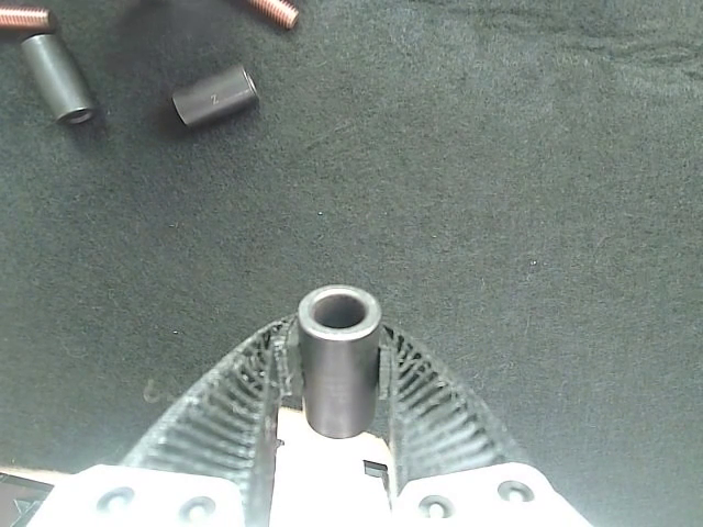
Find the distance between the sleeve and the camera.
120 mm
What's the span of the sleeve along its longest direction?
41 mm
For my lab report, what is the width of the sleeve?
19 mm
